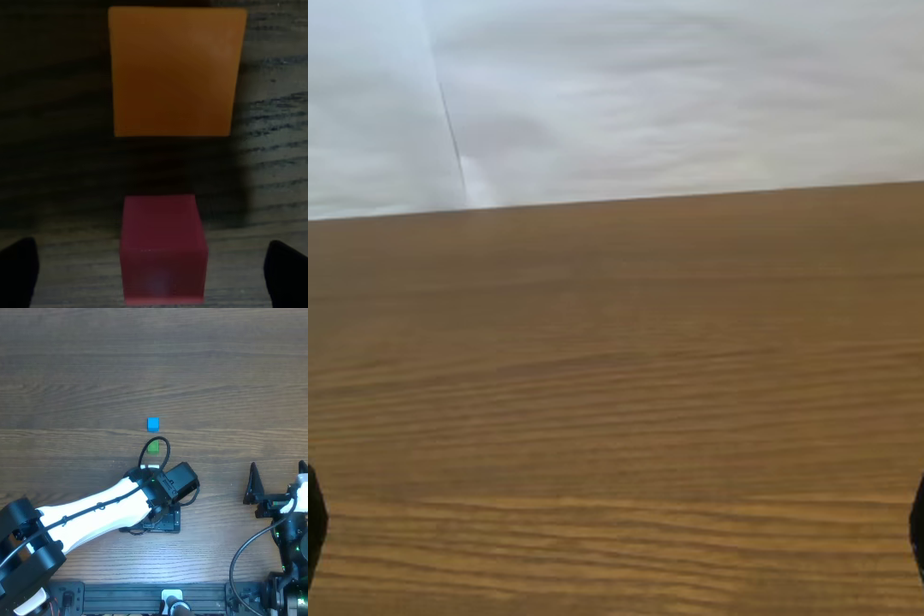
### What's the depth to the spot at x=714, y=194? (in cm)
around 63.2 cm

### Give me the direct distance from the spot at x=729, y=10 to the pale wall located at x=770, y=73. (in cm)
around 6.8 cm

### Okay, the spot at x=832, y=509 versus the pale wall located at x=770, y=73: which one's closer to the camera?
the spot at x=832, y=509

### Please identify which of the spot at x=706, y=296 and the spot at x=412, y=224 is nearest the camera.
the spot at x=706, y=296

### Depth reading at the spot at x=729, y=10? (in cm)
around 53.7 cm

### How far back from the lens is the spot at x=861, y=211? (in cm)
around 56.4 cm

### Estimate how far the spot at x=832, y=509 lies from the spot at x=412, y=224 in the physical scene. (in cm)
around 50.6 cm

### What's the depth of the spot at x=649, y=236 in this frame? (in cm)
around 56.8 cm

